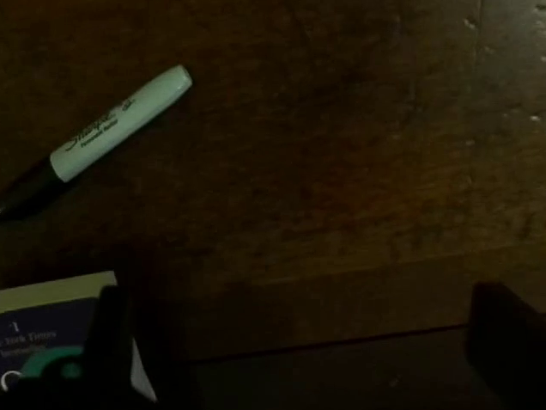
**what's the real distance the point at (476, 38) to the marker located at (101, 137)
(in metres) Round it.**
They're about 0.19 metres apart.

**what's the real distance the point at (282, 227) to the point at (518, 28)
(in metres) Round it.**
They're about 0.14 metres apart.

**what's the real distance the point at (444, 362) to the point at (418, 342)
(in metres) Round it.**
They're about 0.02 metres apart.

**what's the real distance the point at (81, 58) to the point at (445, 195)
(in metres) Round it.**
They're about 0.20 metres apart.

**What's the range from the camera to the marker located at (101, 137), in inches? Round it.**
The depth is 13 inches.

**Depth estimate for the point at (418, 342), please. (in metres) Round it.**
The depth is 0.35 metres.

